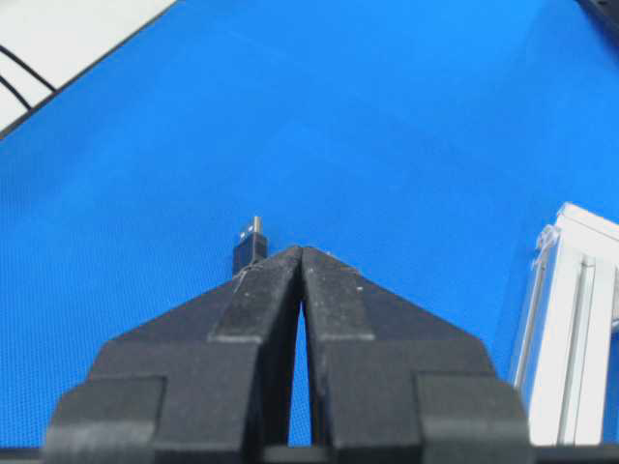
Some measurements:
[request] For this image, is the camera closer to the point at (x=300, y=67) or not, when compared with the point at (x=566, y=57)?
[A] No
[B] Yes
[reply] B
[request] The point at (x=534, y=226) is how far from the camera?
[A] 157 centimeters
[B] 72 centimeters
[C] 33 centimeters
[D] 343 centimeters
[reply] C
[request] Find the distance between the point at (x=613, y=91) and the point at (x=534, y=226).
[A] 122 centimeters
[B] 33 centimeters
[C] 63 centimeters
[D] 17 centimeters
[reply] D
[request] the depth at the point at (x=367, y=52)?
[A] 19 centimeters
[B] 40 centimeters
[reply] B
